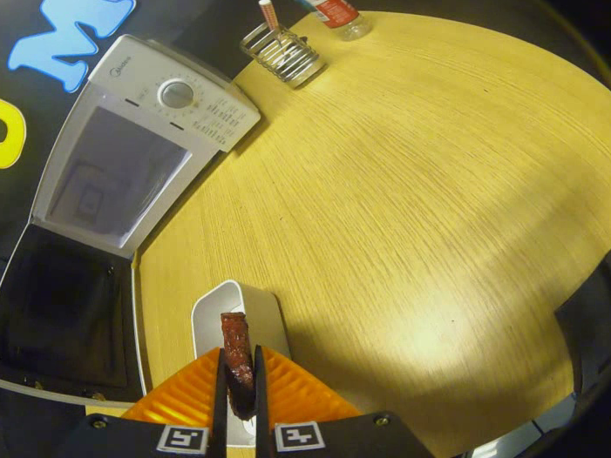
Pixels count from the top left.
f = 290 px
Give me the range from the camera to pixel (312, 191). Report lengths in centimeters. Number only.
27.1
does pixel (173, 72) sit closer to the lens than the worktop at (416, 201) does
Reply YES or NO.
NO
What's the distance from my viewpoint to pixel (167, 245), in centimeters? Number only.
43.8
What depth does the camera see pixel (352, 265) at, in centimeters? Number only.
21.3
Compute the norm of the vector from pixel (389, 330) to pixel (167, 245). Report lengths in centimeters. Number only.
39.3
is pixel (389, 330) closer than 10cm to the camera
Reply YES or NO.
NO
